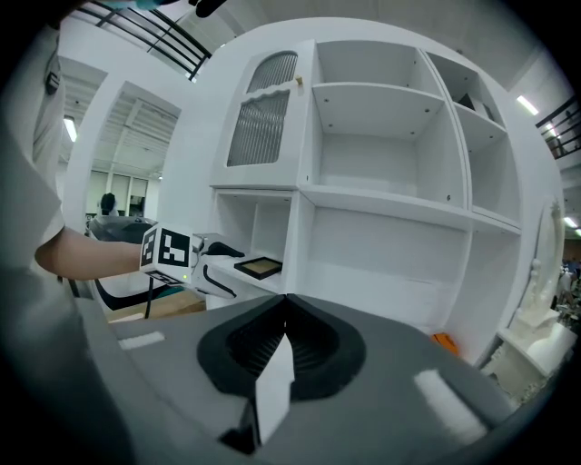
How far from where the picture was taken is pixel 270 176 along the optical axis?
317 mm

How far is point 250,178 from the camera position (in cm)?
33.9

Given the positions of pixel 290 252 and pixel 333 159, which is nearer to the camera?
pixel 290 252

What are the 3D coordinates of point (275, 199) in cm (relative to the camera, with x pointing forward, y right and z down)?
(39.8, -3.8, -9.0)

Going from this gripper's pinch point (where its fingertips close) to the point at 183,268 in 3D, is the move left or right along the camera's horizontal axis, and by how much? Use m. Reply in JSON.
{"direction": "left", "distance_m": 0.151}

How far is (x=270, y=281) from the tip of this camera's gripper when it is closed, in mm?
275

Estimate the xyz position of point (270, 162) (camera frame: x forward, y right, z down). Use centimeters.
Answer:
(32.3, -4.6, -17.0)

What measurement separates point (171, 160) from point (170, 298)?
1268 millimetres

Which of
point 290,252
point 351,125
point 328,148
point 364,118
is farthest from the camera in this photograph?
point 328,148

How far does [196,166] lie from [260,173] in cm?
82.1

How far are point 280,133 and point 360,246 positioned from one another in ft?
1.492

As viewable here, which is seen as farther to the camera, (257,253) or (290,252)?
(257,253)

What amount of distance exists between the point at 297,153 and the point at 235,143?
21.7 centimetres

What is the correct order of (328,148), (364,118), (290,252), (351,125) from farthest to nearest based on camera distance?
1. (328,148)
2. (351,125)
3. (364,118)
4. (290,252)

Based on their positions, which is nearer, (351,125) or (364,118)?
(364,118)

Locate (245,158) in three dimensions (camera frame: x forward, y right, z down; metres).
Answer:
(0.353, -0.121, -0.201)

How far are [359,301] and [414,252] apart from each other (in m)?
0.281

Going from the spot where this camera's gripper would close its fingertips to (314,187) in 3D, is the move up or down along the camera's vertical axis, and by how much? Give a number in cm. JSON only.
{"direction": "up", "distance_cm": 14.7}

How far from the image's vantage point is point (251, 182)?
33.6cm

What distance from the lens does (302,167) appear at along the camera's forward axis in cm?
30.5

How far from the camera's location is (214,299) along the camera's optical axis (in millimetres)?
447

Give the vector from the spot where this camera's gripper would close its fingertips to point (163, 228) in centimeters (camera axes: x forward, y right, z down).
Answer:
(5.3, -17.3, -5.5)

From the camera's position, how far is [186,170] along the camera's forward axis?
87.7cm

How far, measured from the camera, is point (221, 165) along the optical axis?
14.94 inches

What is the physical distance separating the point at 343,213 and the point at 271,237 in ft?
1.019

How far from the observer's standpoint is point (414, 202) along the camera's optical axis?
21.9cm

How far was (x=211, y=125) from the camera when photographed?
0.777 metres
